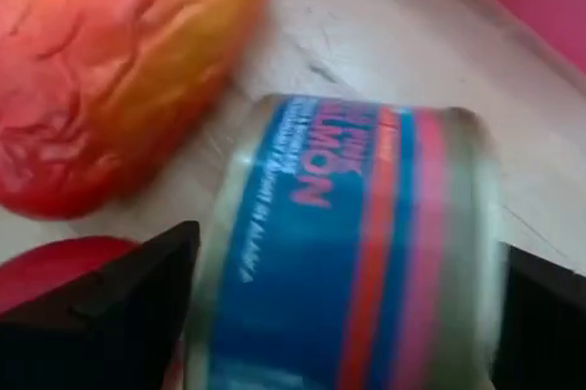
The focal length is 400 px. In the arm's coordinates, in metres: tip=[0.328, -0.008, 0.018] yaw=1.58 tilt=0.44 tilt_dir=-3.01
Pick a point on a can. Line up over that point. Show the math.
Can: pixel (347, 295)
Going straight down, the gripper lands at: (321, 236)
Gap right in the picture ≈ 0.002 m
Gap up in the picture ≈ -0.005 m
Picture right, in the arm's axes = (cos(yaw), sin(yaw)) = (cos(1.58), sin(1.58)) = (-0.009, 1.000)
Picture up, in the arm's axes = (-sin(yaw), cos(yaw)) = (-1.000, -0.009)
Move = gap right × picture right + gap up × picture up = 0.002 × (-0.009, 1.000) + (-0.005) × (-1.000, -0.009) = (0.005, 0.002) m
Goal = tip + move = (0.328, -0.008) + (0.005, 0.002) = (0.333, -0.006) m
Length of the move = √(0.005² + 0.002²) = 0.005 m
Lined up before moving (within 0.02 m)? 0.005 < 0.02, so yes
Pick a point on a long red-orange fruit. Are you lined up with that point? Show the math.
Long red-orange fruit: pixel (118, 20)
Going straight down, the gripper lands at: (321, 236)
Gap right in the picture ≈ -0.048 m
Gap up in the picture ≈ 0.051 m
Picture right, in the arm's axes = (cos(yaw), sin(yaw)) = (cos(1.58), sin(1.58)) = (-0.009, 1.000)
Picture up, in the arm's axes = (-sin(yaw), cos(yaw)) = (-1.000, -0.009)
Move = gap right × picture right + gap up × picture up = -0.048 × (-0.009, 1.000) + 0.051 × (-1.000, -0.009) = (-0.051, -0.048) m
Goal = tip + move = (0.328, -0.008) + (-0.051, -0.048) = (0.277, -0.056) m
Length of the move = √((-0.051)² + (-0.048)²) = 0.070 m
Lined up (within 0.02 m)? 0.070 ≥ 0.02, so no
